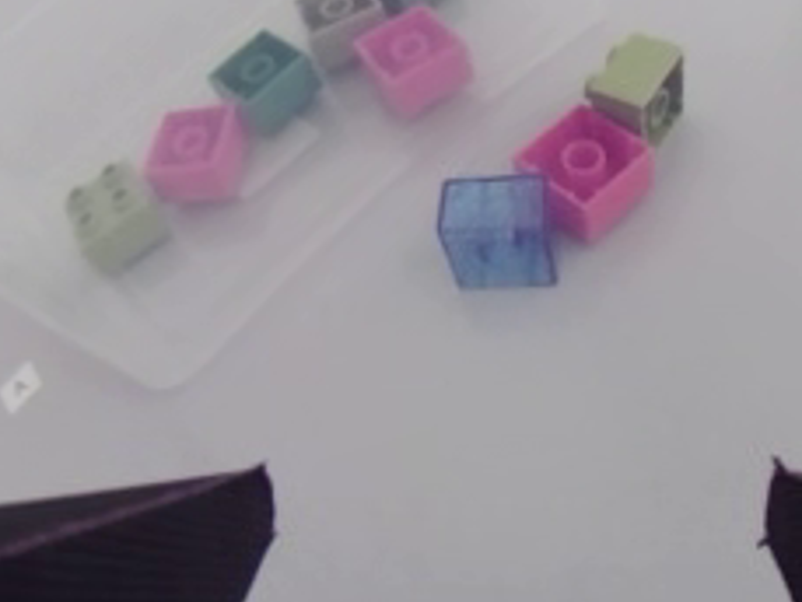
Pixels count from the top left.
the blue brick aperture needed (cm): 3.3
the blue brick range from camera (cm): 22.6
